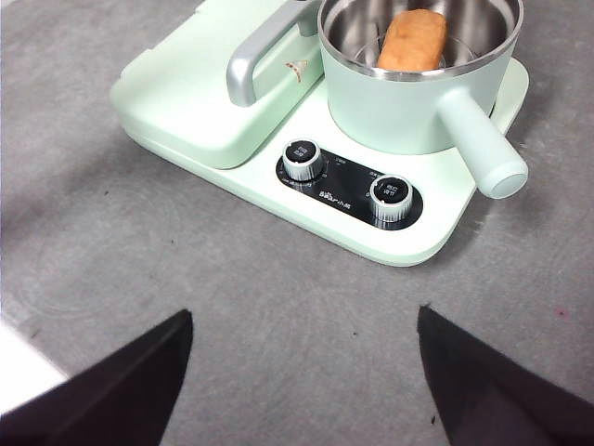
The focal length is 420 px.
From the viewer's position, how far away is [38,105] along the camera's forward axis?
0.565m

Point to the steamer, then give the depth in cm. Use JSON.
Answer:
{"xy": [408, 98], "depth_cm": 31.0}

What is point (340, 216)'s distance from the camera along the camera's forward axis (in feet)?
1.119

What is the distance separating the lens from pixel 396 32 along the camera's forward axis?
324mm

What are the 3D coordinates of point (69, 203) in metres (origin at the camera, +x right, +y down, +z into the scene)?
(-0.259, -0.021, 0.463)

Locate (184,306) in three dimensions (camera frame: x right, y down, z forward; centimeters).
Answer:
(-10.8, 7.6, 37.8)

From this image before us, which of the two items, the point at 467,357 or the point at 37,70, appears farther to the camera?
the point at 37,70

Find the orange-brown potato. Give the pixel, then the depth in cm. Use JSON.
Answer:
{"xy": [413, 39], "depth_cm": 31.8}

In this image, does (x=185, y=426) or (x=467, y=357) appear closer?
(x=467, y=357)

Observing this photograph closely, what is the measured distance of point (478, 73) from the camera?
0.984 feet

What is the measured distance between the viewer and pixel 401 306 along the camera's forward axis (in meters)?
0.352

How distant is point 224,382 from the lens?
33.7 centimetres

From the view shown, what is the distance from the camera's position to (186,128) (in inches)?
14.81

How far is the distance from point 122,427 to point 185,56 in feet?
1.354

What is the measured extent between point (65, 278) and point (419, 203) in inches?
13.37

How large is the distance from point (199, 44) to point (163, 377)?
410mm

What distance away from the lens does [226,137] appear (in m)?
0.365

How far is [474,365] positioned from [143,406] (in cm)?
7.2

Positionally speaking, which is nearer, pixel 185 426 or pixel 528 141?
pixel 185 426
